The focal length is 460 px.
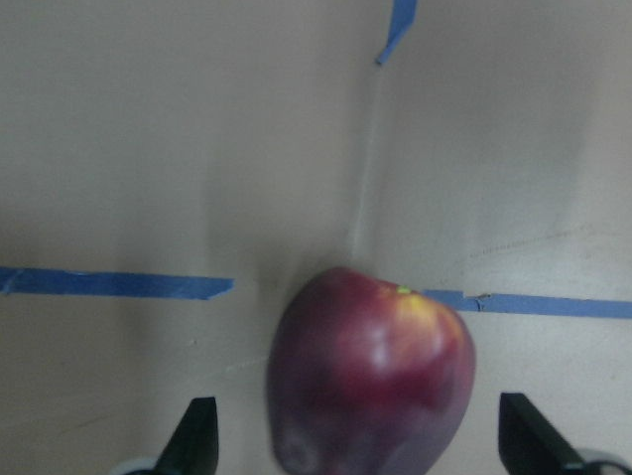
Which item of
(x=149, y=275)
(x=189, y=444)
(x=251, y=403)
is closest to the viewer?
(x=189, y=444)

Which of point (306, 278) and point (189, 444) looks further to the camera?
point (306, 278)

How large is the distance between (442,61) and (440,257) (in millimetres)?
89

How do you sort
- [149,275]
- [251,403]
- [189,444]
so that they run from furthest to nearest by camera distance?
1. [251,403]
2. [149,275]
3. [189,444]

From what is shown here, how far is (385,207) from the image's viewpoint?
0.209 meters

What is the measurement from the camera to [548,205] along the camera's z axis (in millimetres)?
229

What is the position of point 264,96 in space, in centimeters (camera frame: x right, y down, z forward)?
(-2.1, -5.6, 18.5)

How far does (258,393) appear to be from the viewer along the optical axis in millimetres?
216

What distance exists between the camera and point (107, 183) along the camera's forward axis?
0.179 m

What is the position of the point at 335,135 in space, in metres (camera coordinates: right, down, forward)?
(0.008, -0.043, 0.196)

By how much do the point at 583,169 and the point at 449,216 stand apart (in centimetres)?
7.5

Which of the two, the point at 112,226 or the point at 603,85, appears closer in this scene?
the point at 112,226

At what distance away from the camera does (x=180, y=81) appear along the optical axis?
0.579ft

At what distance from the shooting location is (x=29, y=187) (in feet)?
0.568

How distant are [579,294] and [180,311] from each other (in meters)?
0.207

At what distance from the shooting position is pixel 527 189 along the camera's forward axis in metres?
0.224

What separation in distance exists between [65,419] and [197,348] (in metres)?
0.063

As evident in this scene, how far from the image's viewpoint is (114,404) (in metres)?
0.201

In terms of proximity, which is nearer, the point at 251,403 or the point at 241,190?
the point at 241,190

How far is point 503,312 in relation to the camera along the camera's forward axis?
23.8 cm

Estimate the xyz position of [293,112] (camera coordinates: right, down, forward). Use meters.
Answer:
(-0.009, -0.051, 0.189)

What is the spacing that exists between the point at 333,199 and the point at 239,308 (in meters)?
0.064

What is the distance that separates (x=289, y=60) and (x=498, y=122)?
10.1 centimetres
